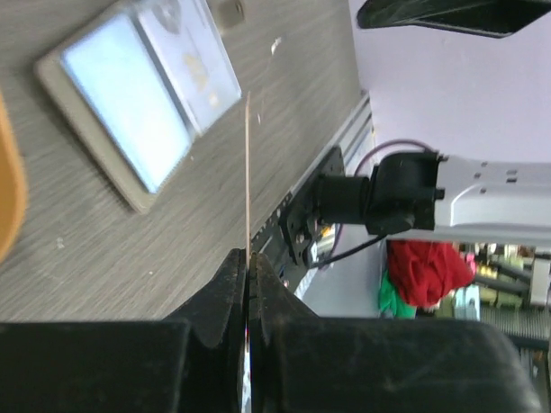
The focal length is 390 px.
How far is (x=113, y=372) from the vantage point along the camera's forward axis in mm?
30

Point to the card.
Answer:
[247, 173]

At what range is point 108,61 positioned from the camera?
21.4cm

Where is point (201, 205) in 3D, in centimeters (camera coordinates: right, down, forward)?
(-6.0, -0.1, 31.0)

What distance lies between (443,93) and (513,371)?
71.9 centimetres

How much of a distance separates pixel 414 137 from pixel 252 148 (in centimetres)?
46.0

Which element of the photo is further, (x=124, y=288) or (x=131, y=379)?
(x=124, y=288)

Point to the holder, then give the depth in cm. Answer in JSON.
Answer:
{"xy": [141, 101], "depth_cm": 23.6}

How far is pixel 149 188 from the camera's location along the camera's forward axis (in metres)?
0.243

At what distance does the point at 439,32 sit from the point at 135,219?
22.65 inches

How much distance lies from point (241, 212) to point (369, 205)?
0.170m

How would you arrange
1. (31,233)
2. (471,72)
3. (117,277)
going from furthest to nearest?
(471,72) > (117,277) > (31,233)

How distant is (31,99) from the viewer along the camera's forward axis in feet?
0.617

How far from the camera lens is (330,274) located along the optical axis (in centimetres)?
57.4

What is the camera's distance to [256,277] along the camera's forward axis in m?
0.111

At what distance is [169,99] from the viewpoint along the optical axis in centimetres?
25.9

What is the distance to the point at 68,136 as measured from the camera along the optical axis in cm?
20.6

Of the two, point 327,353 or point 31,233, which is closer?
point 327,353

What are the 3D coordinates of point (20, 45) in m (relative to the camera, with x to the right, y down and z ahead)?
(-0.125, -0.079, 0.182)
